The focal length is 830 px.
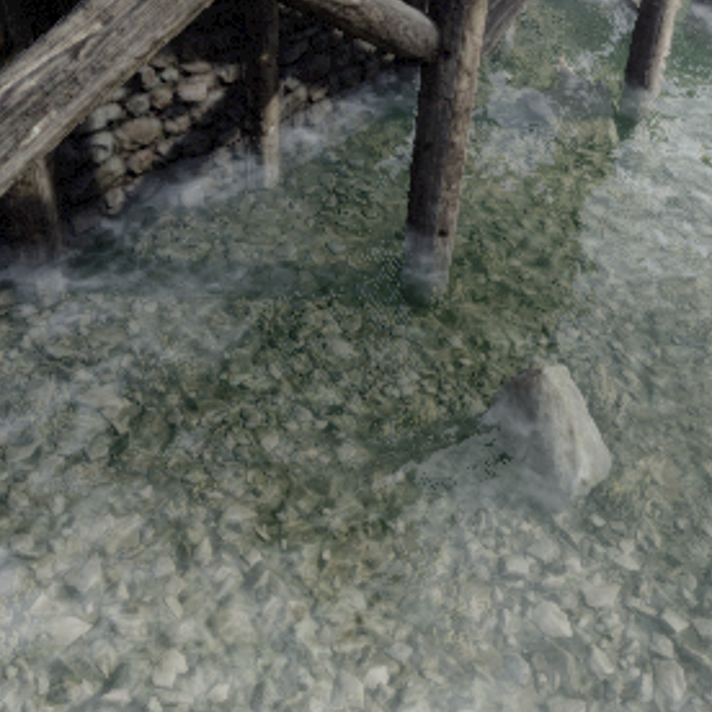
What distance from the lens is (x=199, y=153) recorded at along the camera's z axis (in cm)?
761

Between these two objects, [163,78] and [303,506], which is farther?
[163,78]

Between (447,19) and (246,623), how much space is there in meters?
4.27

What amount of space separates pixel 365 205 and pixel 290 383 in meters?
2.55

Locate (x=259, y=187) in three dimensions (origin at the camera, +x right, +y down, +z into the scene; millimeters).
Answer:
(-924, -1692, 8284)

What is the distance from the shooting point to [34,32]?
229 inches

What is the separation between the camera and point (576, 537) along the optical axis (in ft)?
18.5

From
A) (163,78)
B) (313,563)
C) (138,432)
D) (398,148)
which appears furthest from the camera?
(398,148)

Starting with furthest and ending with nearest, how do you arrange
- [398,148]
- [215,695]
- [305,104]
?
[398,148] → [305,104] → [215,695]

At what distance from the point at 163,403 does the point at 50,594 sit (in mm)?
1564

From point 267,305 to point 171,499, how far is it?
2.06 meters

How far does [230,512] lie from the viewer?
18.3 feet

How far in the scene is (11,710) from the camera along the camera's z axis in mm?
4632

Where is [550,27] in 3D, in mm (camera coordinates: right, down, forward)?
(3004, -5060, 12136)

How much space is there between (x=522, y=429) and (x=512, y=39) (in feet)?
24.3

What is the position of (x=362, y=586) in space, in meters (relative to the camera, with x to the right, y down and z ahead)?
(0.07, 1.44, 5.31)

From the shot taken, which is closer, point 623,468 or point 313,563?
point 313,563

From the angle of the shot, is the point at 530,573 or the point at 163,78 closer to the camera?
the point at 530,573

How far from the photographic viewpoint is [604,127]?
32.3 ft

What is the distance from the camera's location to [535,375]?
574cm

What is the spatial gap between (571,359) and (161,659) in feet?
13.2

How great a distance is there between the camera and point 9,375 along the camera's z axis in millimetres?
6252

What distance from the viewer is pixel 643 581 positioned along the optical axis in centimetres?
542
